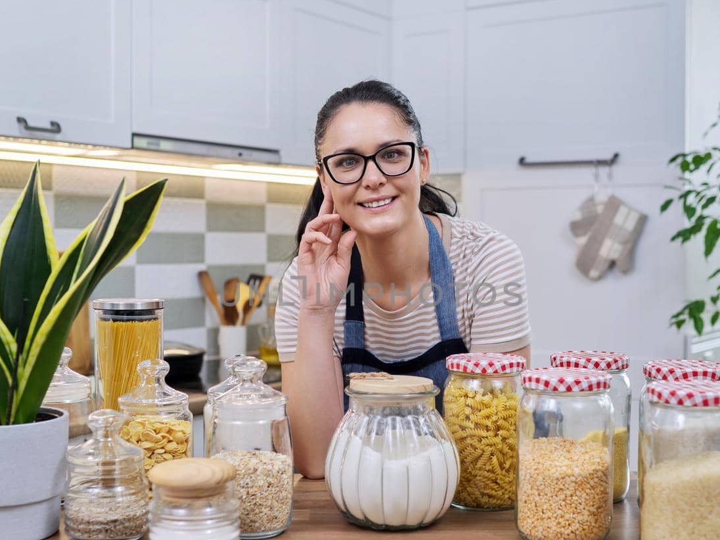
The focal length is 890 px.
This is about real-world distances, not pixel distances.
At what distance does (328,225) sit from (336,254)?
0.05 m

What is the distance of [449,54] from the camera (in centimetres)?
322

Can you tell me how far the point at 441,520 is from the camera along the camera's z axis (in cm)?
107

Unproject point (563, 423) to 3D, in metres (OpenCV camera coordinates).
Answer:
(0.22, 0.17, 0.97)

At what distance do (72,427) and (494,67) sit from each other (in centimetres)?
235

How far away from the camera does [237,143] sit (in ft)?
8.92

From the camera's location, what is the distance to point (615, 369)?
3.63ft

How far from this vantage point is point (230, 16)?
269 centimetres

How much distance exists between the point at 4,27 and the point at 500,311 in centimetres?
137

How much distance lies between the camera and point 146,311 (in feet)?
3.90

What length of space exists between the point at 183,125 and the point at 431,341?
117 cm

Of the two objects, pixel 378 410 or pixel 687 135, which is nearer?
pixel 378 410

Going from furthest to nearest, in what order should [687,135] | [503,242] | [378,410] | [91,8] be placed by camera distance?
[687,135]
[91,8]
[503,242]
[378,410]

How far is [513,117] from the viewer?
10.2 ft

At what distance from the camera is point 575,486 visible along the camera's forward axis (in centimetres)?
96

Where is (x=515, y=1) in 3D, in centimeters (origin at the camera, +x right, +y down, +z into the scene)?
(53, -92, 309)

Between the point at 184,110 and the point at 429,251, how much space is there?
1.14 metres

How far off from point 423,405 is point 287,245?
2453 mm

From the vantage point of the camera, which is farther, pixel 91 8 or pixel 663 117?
pixel 663 117

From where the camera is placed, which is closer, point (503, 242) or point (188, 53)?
point (503, 242)

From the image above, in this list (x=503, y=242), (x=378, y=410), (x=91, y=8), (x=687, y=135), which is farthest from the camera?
(x=687, y=135)

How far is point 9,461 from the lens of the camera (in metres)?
0.98

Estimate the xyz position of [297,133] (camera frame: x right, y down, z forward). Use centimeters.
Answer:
(-20, -44, 291)
